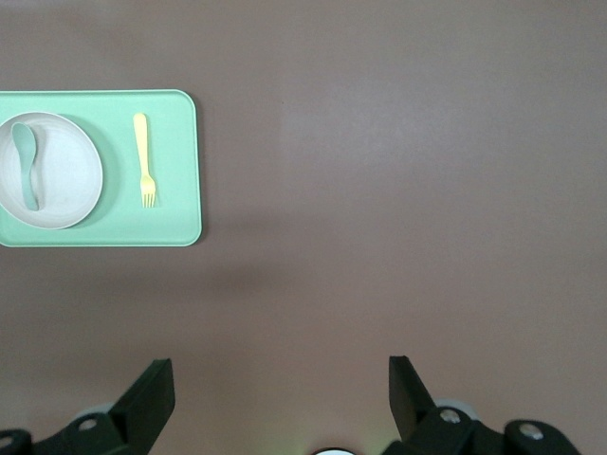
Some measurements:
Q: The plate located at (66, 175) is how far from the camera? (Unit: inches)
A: 25.0 in
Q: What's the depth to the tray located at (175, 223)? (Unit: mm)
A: 646 mm
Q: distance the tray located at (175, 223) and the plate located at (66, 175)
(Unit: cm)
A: 20.5 cm
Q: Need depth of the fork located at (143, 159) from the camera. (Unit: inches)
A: 24.7 in
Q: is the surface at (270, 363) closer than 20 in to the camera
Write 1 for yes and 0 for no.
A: 0
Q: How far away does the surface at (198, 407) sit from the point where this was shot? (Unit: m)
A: 0.707 m
